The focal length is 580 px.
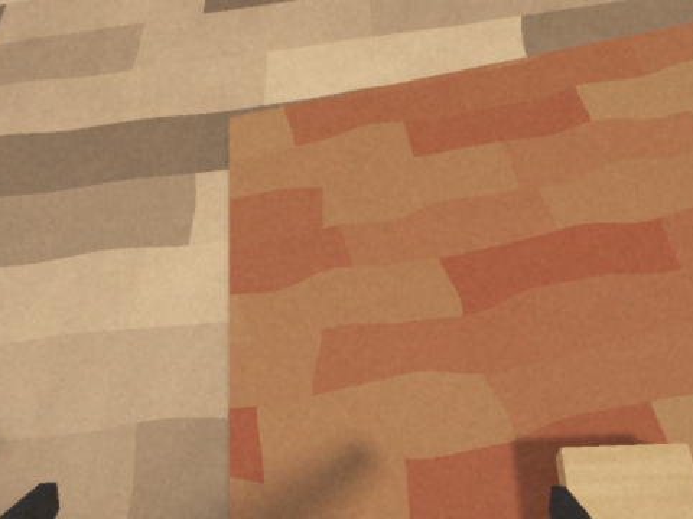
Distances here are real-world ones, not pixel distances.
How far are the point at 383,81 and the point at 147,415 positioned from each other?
0.574ft

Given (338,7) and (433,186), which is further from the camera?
(338,7)

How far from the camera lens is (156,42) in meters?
0.316

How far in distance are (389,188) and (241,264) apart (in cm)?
6.7

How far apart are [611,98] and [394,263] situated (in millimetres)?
119

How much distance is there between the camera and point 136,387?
0.214m

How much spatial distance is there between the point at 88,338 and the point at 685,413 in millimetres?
211

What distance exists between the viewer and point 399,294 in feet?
0.694

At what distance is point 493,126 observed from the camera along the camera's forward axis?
244 millimetres

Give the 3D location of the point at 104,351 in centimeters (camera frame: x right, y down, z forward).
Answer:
(-9.1, 3.4, 22.4)

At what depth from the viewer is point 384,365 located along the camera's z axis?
199 mm

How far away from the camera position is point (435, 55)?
0.273m

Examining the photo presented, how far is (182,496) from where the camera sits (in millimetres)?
191

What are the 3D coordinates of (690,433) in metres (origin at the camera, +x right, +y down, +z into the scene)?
(0.104, 0.052, 0.169)

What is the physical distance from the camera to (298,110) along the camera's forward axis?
270 millimetres

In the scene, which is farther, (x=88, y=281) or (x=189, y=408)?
(x=88, y=281)

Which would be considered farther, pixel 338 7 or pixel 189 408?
pixel 338 7
